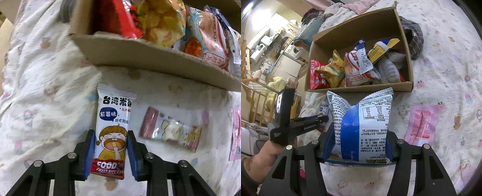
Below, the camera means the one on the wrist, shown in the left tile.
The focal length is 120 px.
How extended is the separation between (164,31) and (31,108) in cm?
18.8

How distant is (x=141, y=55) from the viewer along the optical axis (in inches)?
3.36

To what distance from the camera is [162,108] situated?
0.441 ft

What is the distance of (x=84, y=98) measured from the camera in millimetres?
119

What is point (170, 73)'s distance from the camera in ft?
0.43

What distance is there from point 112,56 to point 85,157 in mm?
85

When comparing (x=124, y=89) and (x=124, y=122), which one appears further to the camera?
(x=124, y=89)

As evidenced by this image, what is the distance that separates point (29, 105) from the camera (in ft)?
0.41

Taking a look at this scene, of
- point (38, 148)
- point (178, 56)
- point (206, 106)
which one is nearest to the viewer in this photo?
point (178, 56)

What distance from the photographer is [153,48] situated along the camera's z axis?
0.06m

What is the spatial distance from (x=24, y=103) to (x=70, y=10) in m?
0.16

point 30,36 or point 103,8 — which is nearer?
point 103,8

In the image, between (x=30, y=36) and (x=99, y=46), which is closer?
(x=99, y=46)

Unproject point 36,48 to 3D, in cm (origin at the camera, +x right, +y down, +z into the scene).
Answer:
(-13.8, -8.7, 14.3)

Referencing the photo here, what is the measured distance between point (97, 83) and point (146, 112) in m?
0.07

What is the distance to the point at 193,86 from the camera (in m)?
0.15

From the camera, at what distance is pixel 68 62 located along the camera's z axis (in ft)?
0.43

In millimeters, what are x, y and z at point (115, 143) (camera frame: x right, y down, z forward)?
(-4, 42, 102)

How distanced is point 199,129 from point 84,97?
0.522 ft

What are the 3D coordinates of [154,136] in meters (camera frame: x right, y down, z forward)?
(0.040, 0.044, 0.125)

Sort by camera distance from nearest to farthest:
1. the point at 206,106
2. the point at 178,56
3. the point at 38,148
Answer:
the point at 178,56
the point at 38,148
the point at 206,106

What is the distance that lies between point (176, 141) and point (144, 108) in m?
0.06

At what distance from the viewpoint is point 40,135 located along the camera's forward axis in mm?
118
